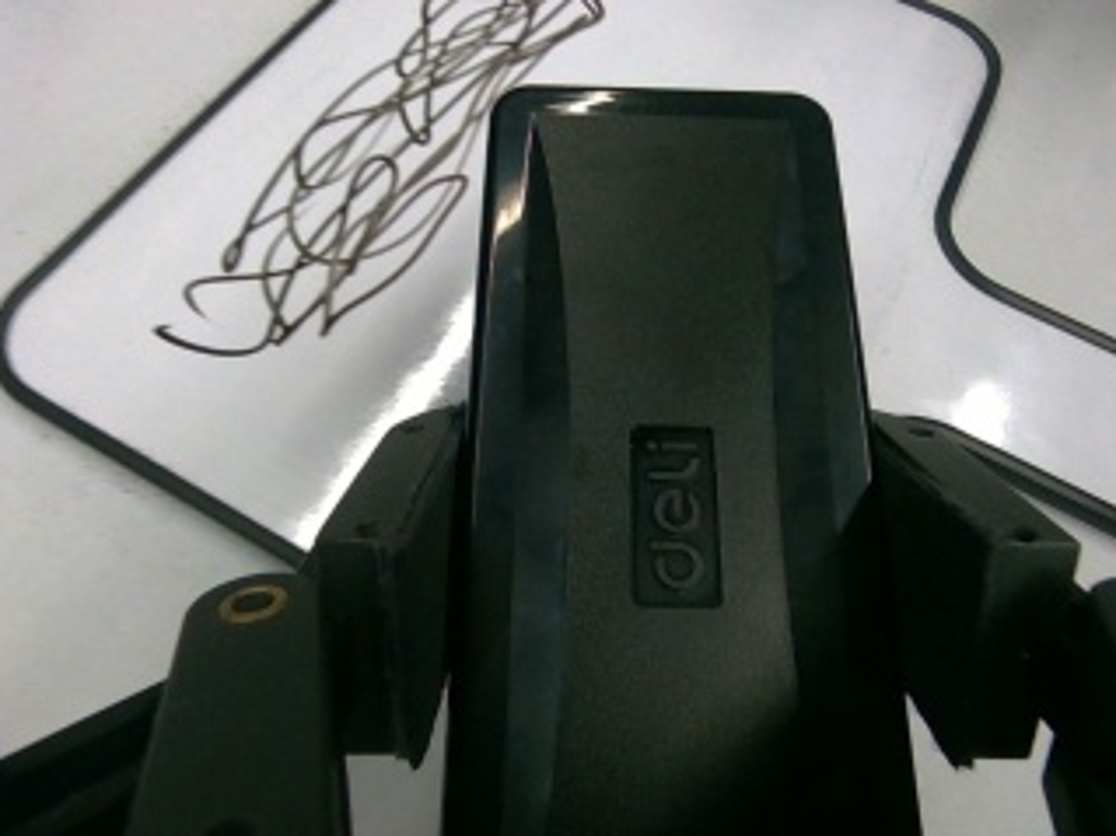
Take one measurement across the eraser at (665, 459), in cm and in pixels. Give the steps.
Physical size ~ 4.2 cm
Edges: (474, 459), (869, 459)
Size in pixels = 869 - 474 = 395 px
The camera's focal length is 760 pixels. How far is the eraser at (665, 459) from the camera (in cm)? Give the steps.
Depth = focal length * physical size / size in pixels = 760 * 4.2 / 395 = 8.1 cm
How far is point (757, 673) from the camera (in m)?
0.072
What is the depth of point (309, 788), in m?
0.047
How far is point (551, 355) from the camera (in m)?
0.082
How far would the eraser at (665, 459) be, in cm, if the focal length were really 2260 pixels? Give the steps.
Depth = focal length * physical size / size in pixels = 2260 * 4.2 / 395 = 24.0 cm
